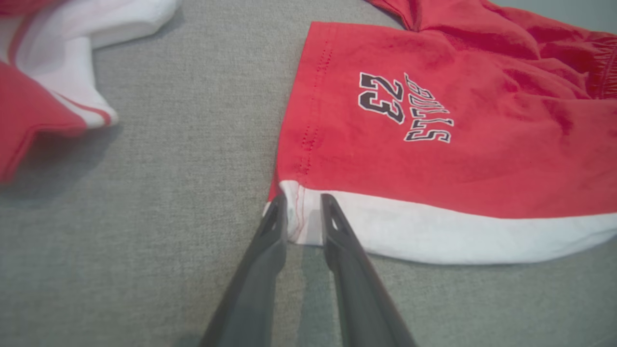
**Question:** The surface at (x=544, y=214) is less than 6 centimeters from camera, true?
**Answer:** No.

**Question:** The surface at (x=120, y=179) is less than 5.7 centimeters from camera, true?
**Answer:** No.

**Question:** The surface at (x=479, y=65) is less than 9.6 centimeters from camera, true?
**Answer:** No.

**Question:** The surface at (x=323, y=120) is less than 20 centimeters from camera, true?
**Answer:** Yes.

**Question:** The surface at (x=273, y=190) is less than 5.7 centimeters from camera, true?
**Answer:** No.

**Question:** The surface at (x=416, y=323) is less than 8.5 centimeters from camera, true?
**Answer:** No.

